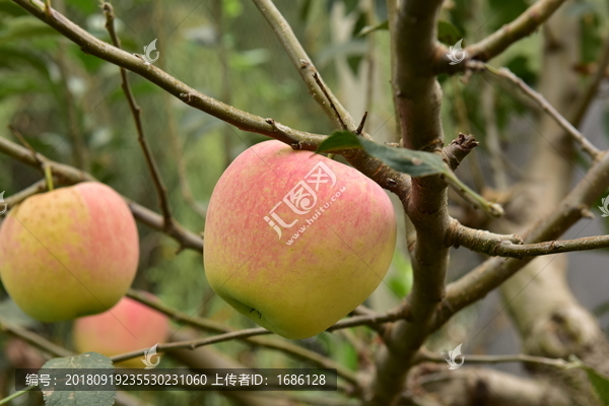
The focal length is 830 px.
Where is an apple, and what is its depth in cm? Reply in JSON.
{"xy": [295, 238], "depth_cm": 35.6}
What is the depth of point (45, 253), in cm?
46.7
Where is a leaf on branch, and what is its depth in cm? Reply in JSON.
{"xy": [409, 164], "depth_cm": 29.6}
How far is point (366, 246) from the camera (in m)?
0.366
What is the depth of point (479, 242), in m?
0.333
